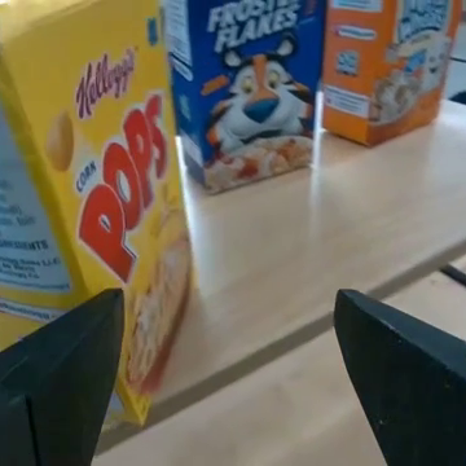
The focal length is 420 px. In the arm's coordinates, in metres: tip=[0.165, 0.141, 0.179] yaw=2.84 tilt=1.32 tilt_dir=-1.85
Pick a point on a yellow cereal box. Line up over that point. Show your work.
Yellow cereal box: pixel (5, 91)
Spot straight below the gripper: (243, 415)
Offset right in the picture ≈ -0.037 m
Offset up in the picture ≈ -0.004 m
Picture right, in the arm's axes = (cos(yaw), sin(yaw)) = (cos(2.84), sin(2.84)) = (-0.955, 0.297)
Picture up, in the arm's axes = (-sin(yaw), cos(yaw)) = (-0.297, -0.955)
Move = offset right × picture right + offset up × picture up = -0.037 × (-0.955, 0.297) + (-0.004) × (-0.297, -0.955) = (0.037, -0.007) m
Target = tip + move = (0.165, 0.141) + (0.037, -0.007) = (0.202, 0.134) m
Distance to move = √(0.037² + (-0.007)²) = 0.038 m
Already lined up (within 0.02 m)? 0.038 ≥ 0.02, so no
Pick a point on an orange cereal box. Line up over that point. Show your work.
Orange cereal box: pixel (391, 36)
Spot straight below the gripper: (243, 415)
Offset right in the picture ≈ 0.103 m
Offset up in the picture ≈ 0.177 m
Picture right, in the arm's axes = (cos(yaw), sin(yaw)) = (cos(2.84), sin(2.84)) = (-0.955, 0.297)
Picture up, in the arm's axes = (-sin(yaw), cos(yaw)) = (-0.297, -0.955)
Move = offset right × picture right + offset up × picture up = 0.103 × (-0.955, 0.297) + 0.177 × (-0.297, -0.955) = (-0.151, -0.138) m
Target = tip + move = (0.165, 0.141) + (-0.151, -0.138) = (0.014, 0.003) m
Distance to move = √((-0.151)² + (-0.138)²) = 0.205 m
Already lined up (within 0.02 m)? 0.205 ≥ 0.02, so no
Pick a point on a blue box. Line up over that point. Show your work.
Blue box: pixel (244, 44)
Spot straight below the gripper: (243, 415)
Offset right in the picture ≈ 0.017 m
Offset up in the picture ≈ 0.144 m
Picture right, in the arm's axes = (cos(yaw), sin(yaw)) = (cos(2.84), sin(2.84)) = (-0.955, 0.297)
Picture up, in the arm's axes = (-sin(yaw), cos(yaw)) = (-0.297, -0.955)
Move = offset right × picture right + offset up × picture up = 0.017 × (-0.955, 0.297) + 0.144 × (-0.297, -0.955) = (-0.059, -0.132) m
Target = tip + move = (0.165, 0.141) + (-0.059, -0.132) = (0.106, 0.009) m
Distance to move = √((-0.059)² + (-0.132)²) = 0.145 m
Already lined up (within 0.02 m)? 0.145 ≥ 0.02, so no
